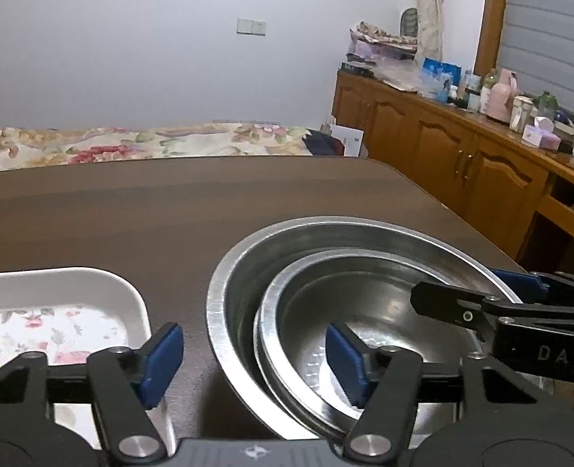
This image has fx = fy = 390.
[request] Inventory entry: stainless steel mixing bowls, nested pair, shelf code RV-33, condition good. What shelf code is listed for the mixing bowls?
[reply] RV-33
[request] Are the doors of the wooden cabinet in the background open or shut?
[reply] The cabinet doors are shut.
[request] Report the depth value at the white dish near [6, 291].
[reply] The camera is 6.9 inches from the white dish near [6, 291].
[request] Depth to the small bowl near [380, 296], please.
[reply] It's roughly 8.8 inches from the lens.
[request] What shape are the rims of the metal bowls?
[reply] Round
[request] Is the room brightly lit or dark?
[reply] The room is brightly lit.
